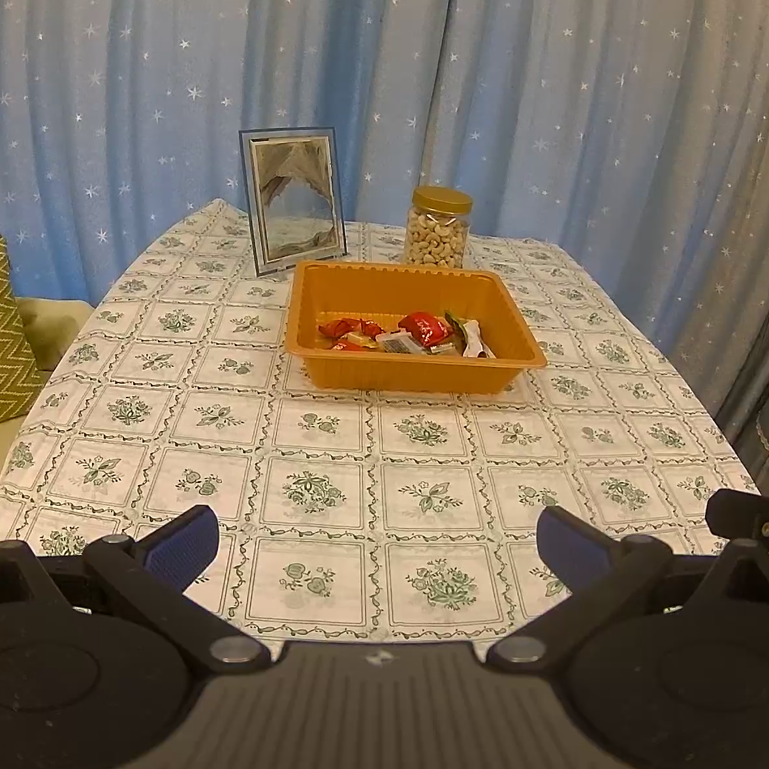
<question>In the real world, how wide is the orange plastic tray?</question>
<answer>274 millimeters.</answer>
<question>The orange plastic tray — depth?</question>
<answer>491 millimeters.</answer>
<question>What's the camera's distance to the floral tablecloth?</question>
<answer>435 millimeters.</answer>
